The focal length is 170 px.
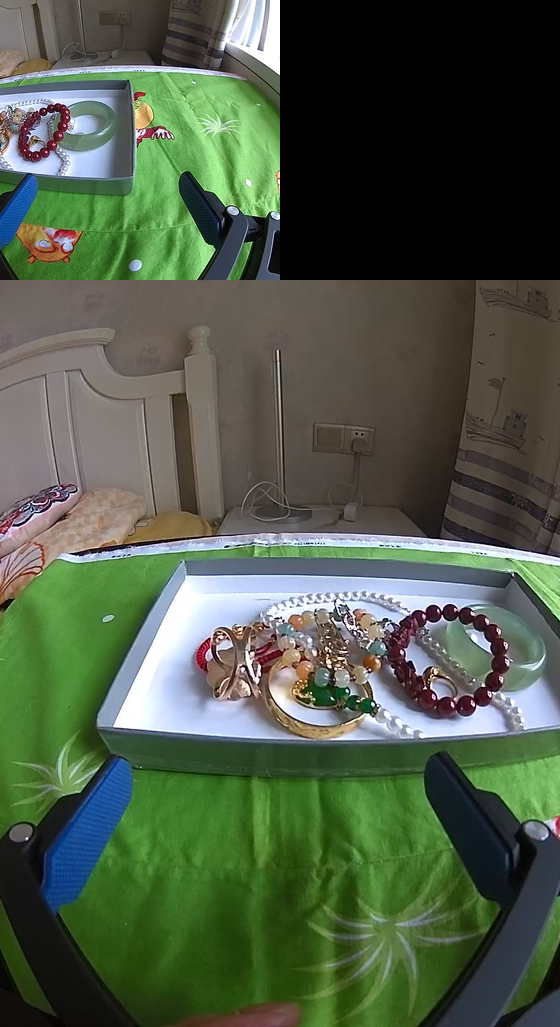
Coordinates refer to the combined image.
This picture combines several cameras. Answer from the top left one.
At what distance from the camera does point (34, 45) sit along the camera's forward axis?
0.77 metres

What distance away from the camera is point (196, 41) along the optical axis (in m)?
0.60

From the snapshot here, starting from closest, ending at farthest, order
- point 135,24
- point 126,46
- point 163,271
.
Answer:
point 163,271, point 135,24, point 126,46

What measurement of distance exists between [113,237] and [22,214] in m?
0.08

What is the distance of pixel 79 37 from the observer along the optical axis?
2.705 ft

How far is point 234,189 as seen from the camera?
0.16 meters

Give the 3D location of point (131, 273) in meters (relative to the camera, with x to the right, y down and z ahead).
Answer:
(-0.001, 0.102, 0.104)

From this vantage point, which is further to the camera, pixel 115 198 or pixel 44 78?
pixel 44 78

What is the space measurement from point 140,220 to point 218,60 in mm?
513

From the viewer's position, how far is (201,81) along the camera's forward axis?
0.34 metres

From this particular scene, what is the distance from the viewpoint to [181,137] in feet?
0.70

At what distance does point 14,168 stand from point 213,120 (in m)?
0.27

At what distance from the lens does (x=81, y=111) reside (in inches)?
8.65

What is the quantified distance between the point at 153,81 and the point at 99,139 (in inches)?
7.40

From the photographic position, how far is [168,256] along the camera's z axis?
0.12 metres

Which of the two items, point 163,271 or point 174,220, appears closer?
point 163,271

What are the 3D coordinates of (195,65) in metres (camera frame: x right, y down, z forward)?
(0.246, -0.304, 0.659)
